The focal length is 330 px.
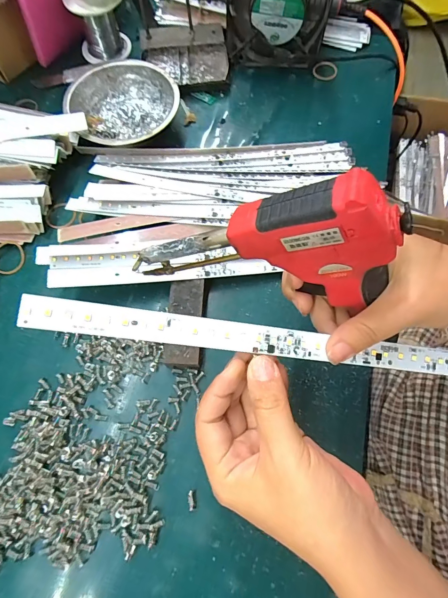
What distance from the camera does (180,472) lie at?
28.2cm

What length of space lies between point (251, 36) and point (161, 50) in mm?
120

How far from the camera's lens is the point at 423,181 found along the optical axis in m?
1.02

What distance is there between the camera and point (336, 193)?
165mm

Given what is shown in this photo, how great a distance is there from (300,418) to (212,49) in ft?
1.56

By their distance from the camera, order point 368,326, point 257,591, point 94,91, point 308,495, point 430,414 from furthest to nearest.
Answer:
point 94,91
point 430,414
point 257,591
point 368,326
point 308,495

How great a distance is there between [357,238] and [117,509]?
10.54 inches

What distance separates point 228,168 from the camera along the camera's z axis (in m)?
0.38

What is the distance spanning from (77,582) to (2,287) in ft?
0.88

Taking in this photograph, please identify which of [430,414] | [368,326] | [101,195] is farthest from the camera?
[101,195]

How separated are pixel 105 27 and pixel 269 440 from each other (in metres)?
0.54

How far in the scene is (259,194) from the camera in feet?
1.13

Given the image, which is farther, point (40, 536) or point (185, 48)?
point (185, 48)

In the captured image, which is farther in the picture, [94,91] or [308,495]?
[94,91]

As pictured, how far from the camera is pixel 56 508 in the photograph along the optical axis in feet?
0.86

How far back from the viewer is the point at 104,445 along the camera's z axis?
281 mm

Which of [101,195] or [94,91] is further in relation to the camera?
[94,91]

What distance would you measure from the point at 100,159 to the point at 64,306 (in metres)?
0.28

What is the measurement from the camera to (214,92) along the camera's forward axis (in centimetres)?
43.4

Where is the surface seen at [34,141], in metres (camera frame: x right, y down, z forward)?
(-0.200, -0.166, 0.351)

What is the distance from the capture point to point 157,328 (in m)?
0.20

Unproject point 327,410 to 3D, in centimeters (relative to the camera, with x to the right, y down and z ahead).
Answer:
(9.2, 10.0, 29.8)

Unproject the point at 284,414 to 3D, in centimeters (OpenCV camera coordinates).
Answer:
(3.4, 6.5, 18.8)
